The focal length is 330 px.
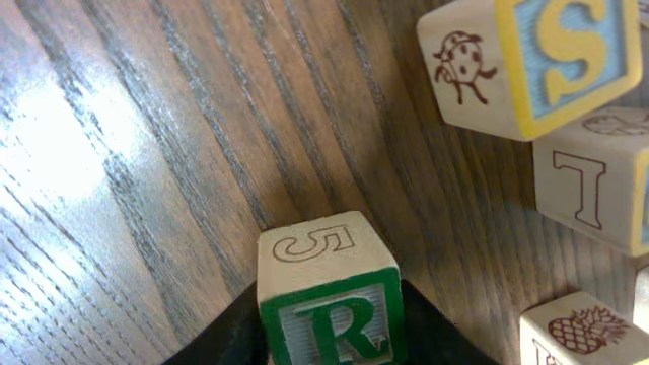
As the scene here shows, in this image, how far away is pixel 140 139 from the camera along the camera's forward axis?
0.260 ft

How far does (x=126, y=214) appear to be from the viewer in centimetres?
8.4

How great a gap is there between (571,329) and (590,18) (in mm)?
103

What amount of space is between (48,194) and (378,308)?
0.083 metres

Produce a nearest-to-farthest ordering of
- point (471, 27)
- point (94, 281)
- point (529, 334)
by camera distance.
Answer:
1. point (471, 27)
2. point (94, 281)
3. point (529, 334)

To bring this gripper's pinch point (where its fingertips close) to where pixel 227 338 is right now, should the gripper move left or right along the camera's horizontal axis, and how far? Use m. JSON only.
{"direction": "left", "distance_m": 0.018}

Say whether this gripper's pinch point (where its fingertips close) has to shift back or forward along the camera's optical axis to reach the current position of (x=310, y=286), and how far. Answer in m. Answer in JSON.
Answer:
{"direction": "back", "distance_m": 0.025}

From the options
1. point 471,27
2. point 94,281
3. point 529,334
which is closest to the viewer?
point 471,27

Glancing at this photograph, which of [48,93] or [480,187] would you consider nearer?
[48,93]

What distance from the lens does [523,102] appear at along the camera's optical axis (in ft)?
0.212

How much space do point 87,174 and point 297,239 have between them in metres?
0.054

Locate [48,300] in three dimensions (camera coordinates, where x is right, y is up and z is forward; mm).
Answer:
(-74, -31, 87)

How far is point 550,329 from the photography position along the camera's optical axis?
4.54 inches

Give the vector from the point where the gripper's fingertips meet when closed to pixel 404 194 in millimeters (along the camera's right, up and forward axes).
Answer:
(24, 30, 3)

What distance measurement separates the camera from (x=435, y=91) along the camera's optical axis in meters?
0.090

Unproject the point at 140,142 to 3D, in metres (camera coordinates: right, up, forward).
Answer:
(-0.045, 0.010, 0.080)

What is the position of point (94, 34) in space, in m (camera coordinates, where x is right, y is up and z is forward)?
(-0.051, 0.032, 0.071)

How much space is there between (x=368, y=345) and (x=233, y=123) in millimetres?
62

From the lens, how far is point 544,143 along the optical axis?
99 millimetres

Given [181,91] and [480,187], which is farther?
[480,187]

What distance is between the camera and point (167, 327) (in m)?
0.096

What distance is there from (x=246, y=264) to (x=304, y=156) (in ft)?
0.117

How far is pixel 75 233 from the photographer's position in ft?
0.272

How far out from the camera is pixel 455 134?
96 mm

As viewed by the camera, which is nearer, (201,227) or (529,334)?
(201,227)

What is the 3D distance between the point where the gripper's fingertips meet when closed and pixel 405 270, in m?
0.029

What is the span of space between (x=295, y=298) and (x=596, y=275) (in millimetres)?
126
